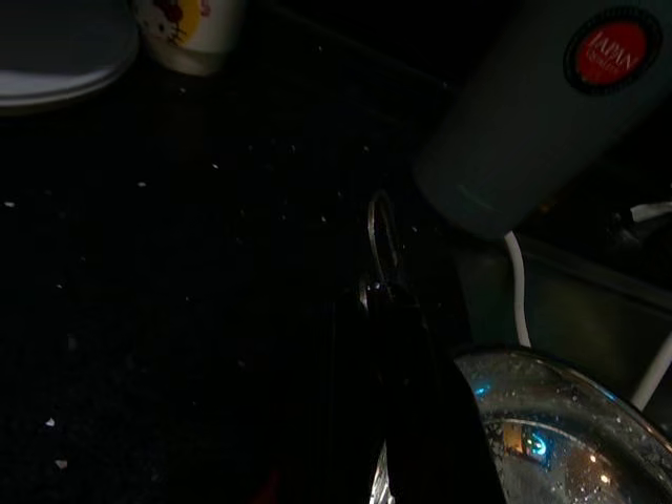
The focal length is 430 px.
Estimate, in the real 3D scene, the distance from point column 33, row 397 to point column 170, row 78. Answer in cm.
It comes to 24.4 cm.
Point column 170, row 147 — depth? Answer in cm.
That's 28.2 cm.
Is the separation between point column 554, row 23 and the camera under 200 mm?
No
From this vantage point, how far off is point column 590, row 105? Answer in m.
About 0.264 m.
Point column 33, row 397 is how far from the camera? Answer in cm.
16.8 cm.
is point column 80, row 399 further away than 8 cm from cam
Yes
